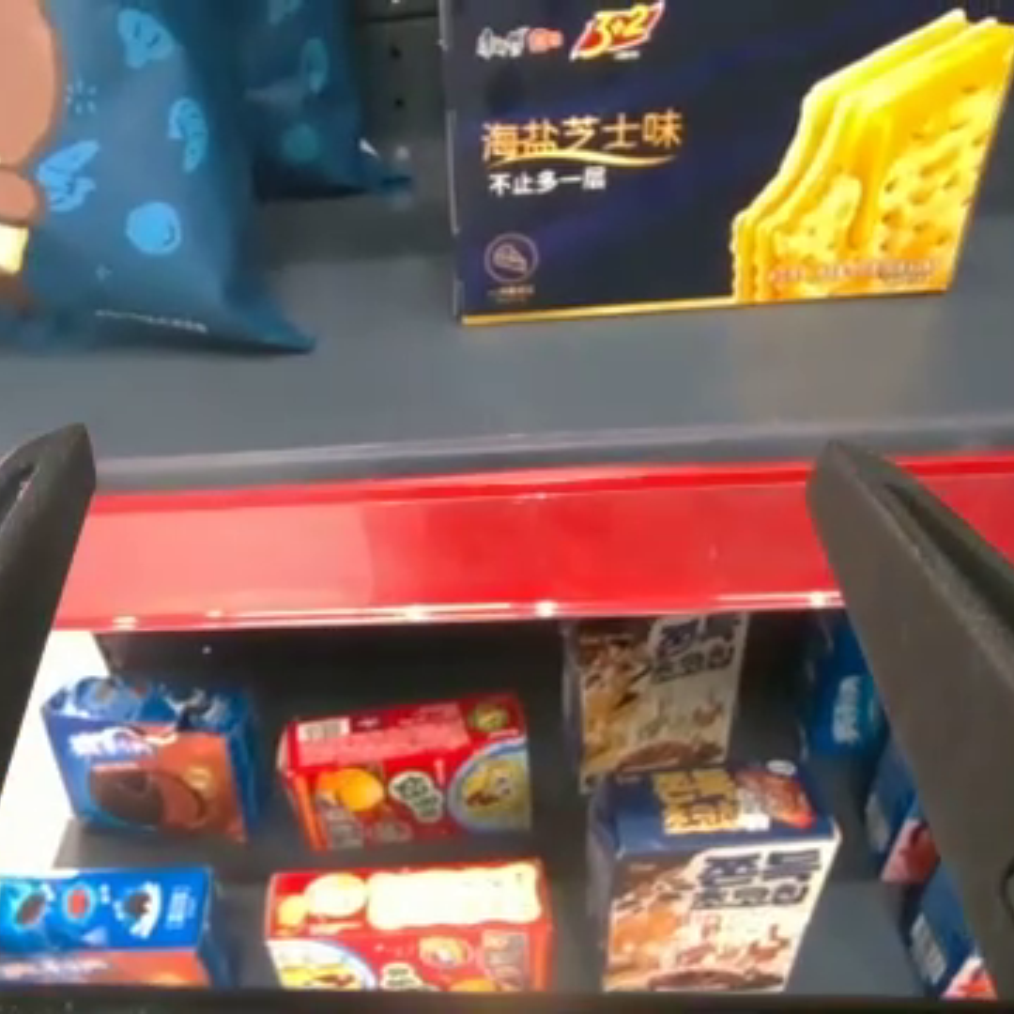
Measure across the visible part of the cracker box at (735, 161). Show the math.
True span ≈ 16.4 cm
Opposite edges: (449, 161), (987, 161)
Span in pixels = 987 - 449 = 538 px
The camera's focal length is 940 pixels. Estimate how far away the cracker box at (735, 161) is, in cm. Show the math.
Distance from the camera = focal length · true span / span in pixels = 940 · 16.4 / 538 = 28.7 cm
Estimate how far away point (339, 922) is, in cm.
48.6
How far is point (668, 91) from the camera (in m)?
0.270
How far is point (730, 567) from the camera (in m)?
0.259
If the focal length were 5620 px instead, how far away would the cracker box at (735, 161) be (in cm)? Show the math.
Distance from the camera = focal length · true span / span in pixels = 5620 · 16.4 / 538 = 171.3 cm
